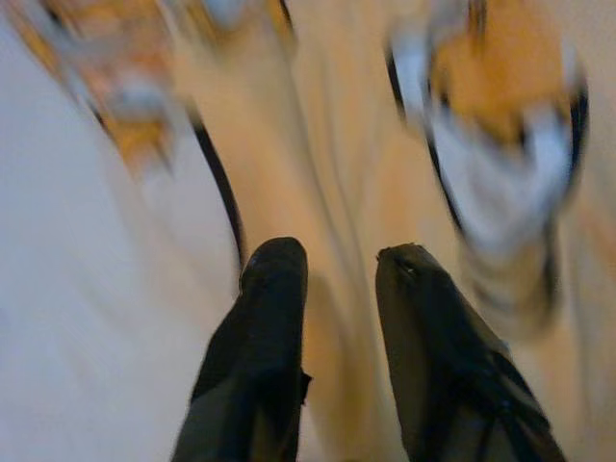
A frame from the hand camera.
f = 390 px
How far does the camera sit from point (446,229)?
a: 8.5 cm b: 17.6 cm c: 36.6 cm
Answer: b
Guess how far point (162,296) is from the lens.
a: 4.3 cm b: 18.6 cm c: 9.0 cm d: 2.1 cm
Answer: b
Let me know the depth of point (131,411).
a: 22.5 cm b: 16.0 cm
Answer: b
